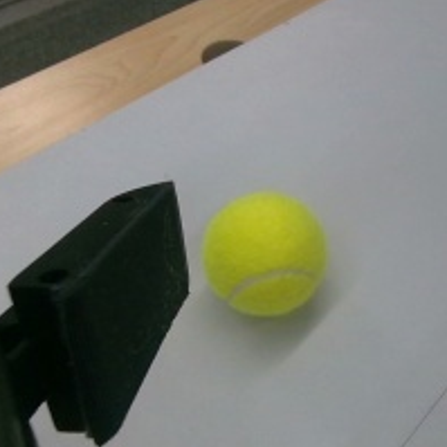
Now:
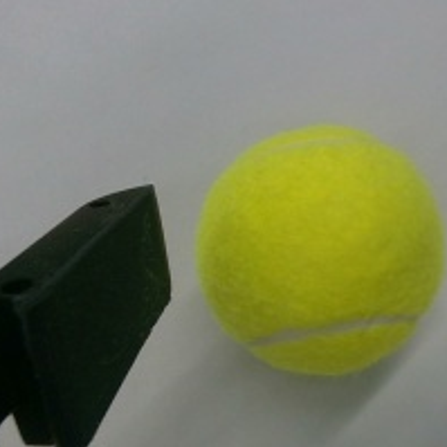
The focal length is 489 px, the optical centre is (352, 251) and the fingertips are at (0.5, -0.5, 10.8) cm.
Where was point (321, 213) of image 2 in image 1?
[258, 223]
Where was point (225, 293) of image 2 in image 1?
[218, 266]
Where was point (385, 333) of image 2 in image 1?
[294, 281]
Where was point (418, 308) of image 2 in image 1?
[312, 269]
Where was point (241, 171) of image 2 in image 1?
[222, 212]
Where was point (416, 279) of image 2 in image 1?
[307, 252]
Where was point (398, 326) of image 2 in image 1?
[301, 278]
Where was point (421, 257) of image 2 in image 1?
[308, 243]
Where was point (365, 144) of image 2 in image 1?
[279, 196]
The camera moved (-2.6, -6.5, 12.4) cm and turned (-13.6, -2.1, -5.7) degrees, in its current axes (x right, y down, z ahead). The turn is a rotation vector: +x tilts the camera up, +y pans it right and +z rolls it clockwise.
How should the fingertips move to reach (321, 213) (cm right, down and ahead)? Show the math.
Match in image 1: (258, 223)
Lens distortion: small
With the camera's turn undone = (258, 223) rotated by (13.6, 2.1, 5.7) degrees = (282, 95)
Parallax in y = 95 − 213 = -118 px
Pixels from centre = 95 − 251 = -156 px
Depth = (focal length × move down − pixels from centre × move ahead) ÷ parallax = (489 × (-6.5) − (-156) × 12.4) ÷ (-118) = (-3178.5 − (-1934.4)) ÷ (-118) = -1244.1 ÷ (-118) = 10.5 cm
Right of the camera = (x − centre x) × depth ÷ focal length = (321 − 352) × 10.5 ÷ 489 = -0.7 cm
Down from the camera = (y − centre y) × depth ÷ focal length = (213 − 251) × 10.5 ÷ 489 = -0.8 cm
Offset = (right, down, depth) − fingertips = (-0.7, -0.8, 10.5) − (0.5, -0.5, 10.8) = (-1.2, -0.3, -0.3) cm
Would closing now pinch that exact spot? yes
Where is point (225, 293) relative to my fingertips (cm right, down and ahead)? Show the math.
Match in image 1: (218, 266)
Lens distortion: small
With the camera's turn undone = (218, 266) rotated by (13.6, 2.1, 5.7) degrees = (239, 136)
Parallax in y = 136 − 293 = -157 px
Pixels from centre = 136 − 251 = -115 px
Depth = (focal length × move down − pixels from centre × move ahead) ÷ parallax = (489 × (-6.5) − (-115) × 12.4) ÷ (-157) = (-3178.5 − (-1426)) ÷ (-157) = -1752.5 ÷ (-157) = 11.2 cm
Right of the camera = (x − centre x) × depth ÷ focal length = (225 − 352) × 11.2 ÷ 489 = -2.9 cm
Down from the camera = (y − centre y) × depth ÷ focal length = (293 − 251) × 11.2 ÷ 489 = 1.0 cm
Offset = (right, down, depth) − fingertips = (-2.9, 1.0, 11.2) − (0.5, -0.5, 10.8) = (-3.4, 1.5, 0.4) cm
Would closing now pinch that exact spot? maybe
